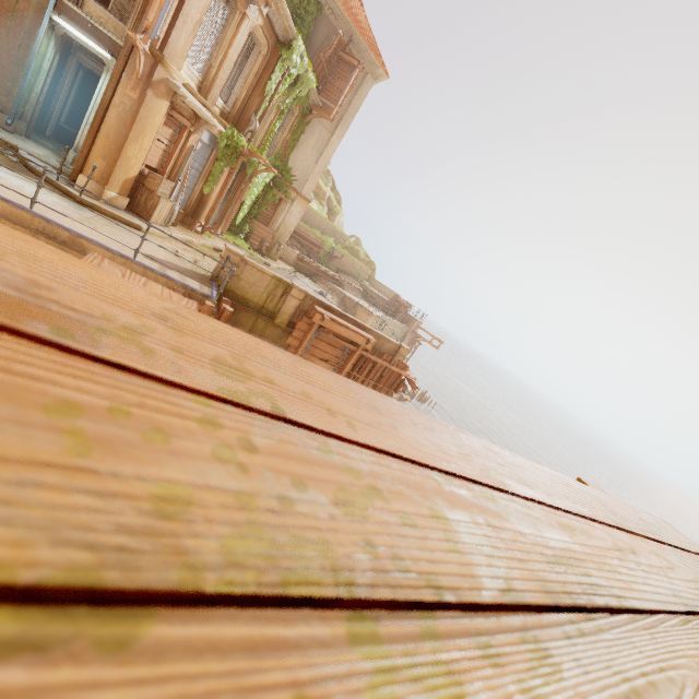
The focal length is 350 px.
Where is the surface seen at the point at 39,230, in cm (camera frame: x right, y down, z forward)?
(-667, -255, 753)

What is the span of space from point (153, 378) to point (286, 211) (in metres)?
23.8

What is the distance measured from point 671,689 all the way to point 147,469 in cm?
51

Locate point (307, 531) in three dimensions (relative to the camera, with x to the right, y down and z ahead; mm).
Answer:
(-29, 124, 238)

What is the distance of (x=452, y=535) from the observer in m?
0.34

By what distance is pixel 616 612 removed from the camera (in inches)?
16.8

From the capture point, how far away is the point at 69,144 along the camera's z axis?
683 inches

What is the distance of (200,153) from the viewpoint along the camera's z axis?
47.2ft

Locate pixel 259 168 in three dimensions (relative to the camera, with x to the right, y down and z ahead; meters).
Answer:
(-4.70, -9.43, 18.23)

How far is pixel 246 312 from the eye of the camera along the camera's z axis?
458 inches

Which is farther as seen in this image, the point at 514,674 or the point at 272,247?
the point at 272,247

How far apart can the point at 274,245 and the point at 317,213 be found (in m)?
9.87

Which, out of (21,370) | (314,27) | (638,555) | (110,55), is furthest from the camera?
(314,27)

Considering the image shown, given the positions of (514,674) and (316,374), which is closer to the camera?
(514,674)

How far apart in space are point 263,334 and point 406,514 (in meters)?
12.2

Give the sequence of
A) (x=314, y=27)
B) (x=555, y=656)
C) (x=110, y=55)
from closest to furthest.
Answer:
(x=555, y=656), (x=110, y=55), (x=314, y=27)

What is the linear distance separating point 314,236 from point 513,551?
1231 inches

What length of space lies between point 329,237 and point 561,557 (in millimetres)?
34372

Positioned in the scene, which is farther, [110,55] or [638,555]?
[110,55]

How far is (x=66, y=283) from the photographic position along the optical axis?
338mm

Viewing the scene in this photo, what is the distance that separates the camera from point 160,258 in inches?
387

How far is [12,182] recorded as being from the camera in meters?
8.32

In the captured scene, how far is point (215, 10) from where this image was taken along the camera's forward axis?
11.4 metres
